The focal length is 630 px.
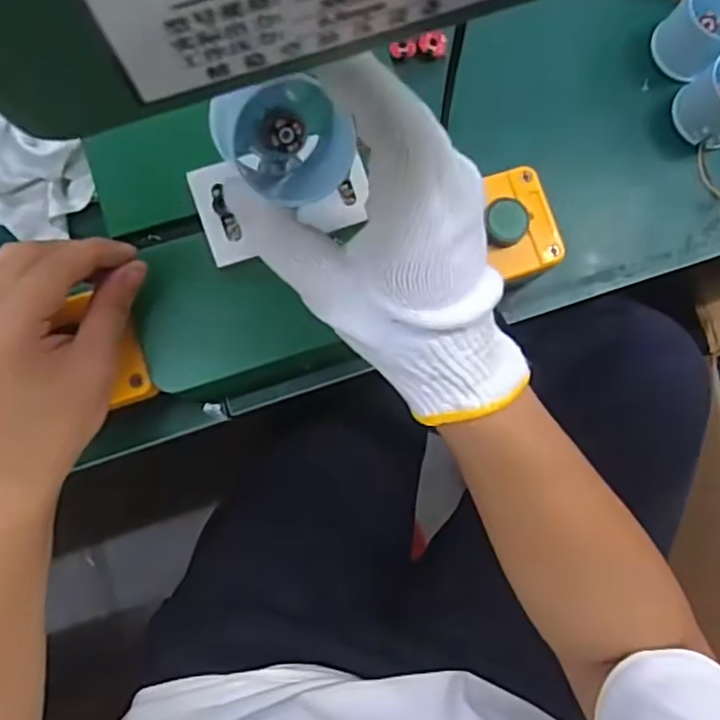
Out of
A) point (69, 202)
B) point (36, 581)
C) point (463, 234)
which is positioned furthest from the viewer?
point (69, 202)

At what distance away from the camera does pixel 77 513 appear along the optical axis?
115.1 cm

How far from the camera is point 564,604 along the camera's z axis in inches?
14.53

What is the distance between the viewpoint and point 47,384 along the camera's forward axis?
0.306 m

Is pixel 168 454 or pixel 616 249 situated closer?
pixel 616 249

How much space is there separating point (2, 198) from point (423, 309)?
33.0 centimetres

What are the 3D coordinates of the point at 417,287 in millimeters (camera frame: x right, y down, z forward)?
(24, -29, 256)

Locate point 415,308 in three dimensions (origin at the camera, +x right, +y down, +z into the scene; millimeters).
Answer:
(23, -22, 262)

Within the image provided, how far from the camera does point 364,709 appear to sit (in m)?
0.430

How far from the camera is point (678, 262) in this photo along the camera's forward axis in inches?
17.87

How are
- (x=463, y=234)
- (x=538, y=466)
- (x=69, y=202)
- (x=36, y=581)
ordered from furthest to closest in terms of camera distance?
(x=69, y=202), (x=36, y=581), (x=538, y=466), (x=463, y=234)

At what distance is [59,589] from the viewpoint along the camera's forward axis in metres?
1.139

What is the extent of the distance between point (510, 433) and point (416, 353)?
7.2cm

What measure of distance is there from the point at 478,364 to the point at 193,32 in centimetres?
21.3

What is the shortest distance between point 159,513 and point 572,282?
3.152 feet

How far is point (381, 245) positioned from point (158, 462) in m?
1.034

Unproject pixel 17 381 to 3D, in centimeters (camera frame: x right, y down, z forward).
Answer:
(-15.7, 0.9, 30.2)

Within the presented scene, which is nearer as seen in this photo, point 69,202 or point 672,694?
point 672,694

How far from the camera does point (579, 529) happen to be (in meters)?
0.338

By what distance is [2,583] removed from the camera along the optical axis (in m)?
0.341

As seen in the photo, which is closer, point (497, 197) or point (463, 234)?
point (463, 234)

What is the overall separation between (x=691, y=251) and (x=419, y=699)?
0.377m

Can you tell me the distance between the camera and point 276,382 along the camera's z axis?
43.1 centimetres
